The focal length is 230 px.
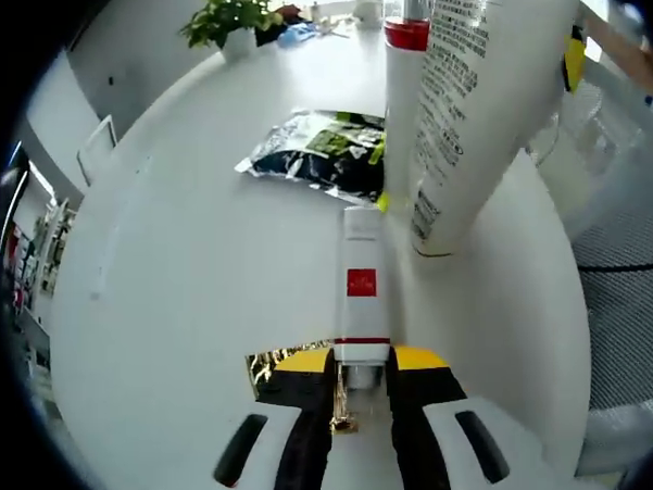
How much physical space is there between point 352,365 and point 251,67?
675 millimetres

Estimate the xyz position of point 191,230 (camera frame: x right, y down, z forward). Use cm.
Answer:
(-13.5, -1.4, 20.2)

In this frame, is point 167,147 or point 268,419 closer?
point 268,419

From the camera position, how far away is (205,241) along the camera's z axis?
19.1 centimetres

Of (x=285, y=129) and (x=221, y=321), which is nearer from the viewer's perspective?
(x=221, y=321)

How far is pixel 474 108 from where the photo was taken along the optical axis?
41 mm

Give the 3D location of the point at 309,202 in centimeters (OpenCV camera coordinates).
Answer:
(-1.4, -3.4, 18.5)

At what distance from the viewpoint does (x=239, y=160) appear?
23.5 cm

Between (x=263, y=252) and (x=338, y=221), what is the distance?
62 millimetres

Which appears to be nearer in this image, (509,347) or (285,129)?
(509,347)

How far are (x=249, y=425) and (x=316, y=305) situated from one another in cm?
9.7

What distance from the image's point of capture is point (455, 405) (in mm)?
51

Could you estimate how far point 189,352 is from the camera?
14.6cm

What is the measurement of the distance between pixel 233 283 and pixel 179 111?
1.796ft

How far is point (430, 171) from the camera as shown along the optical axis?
7.5cm

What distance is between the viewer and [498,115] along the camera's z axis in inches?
1.42

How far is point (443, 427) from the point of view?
0.043 m

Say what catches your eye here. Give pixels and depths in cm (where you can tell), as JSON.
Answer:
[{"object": "dark foil sachet", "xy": [323, 150], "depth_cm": 20.5}, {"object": "red collar", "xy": [406, 35]}, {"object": "red square", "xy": [362, 271], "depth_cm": 12.3}, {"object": "round white table", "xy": [177, 287], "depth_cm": 17.6}, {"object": "potted plant", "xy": [237, 15]}, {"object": "tall white printed tube", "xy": [481, 102], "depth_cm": 3.8}]
